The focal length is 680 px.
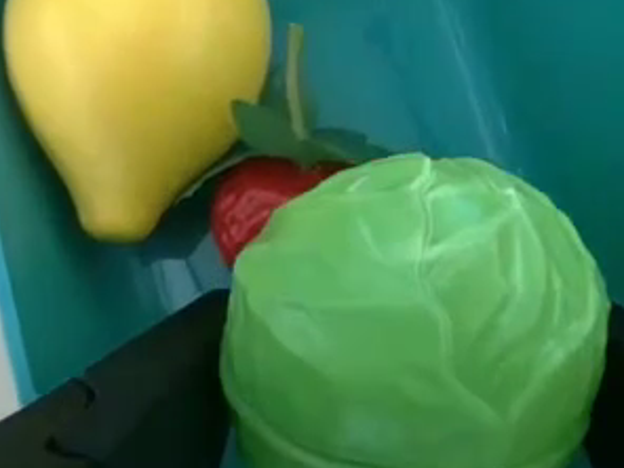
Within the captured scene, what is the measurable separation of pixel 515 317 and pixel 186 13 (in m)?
0.068

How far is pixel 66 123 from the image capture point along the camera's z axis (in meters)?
0.106

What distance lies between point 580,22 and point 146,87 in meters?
0.069

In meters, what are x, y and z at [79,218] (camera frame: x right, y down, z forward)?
(-0.037, -0.003, 0.112)

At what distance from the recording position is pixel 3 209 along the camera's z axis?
0.316ft

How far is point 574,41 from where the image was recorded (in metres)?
0.108

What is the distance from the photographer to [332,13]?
0.453ft

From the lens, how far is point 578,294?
0.255 feet

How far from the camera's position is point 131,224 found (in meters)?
0.110

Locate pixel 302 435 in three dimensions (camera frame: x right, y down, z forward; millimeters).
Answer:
(-1, 22, 75)

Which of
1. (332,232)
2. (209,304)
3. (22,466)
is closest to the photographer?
(22,466)

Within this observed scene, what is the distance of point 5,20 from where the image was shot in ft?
0.355

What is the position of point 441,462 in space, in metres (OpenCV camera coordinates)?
(0.014, 0.024, 0.072)

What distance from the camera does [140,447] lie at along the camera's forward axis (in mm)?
68

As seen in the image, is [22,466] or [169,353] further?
[169,353]

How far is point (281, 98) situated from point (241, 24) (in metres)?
0.014

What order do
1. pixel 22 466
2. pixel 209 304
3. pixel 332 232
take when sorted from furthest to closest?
1. pixel 209 304
2. pixel 332 232
3. pixel 22 466

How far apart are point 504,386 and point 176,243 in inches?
3.11

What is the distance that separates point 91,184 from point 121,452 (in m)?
0.053

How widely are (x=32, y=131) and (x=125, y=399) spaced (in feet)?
0.190

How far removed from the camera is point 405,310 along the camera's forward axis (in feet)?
0.236

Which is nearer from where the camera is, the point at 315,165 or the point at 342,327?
the point at 342,327

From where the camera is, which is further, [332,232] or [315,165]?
[315,165]
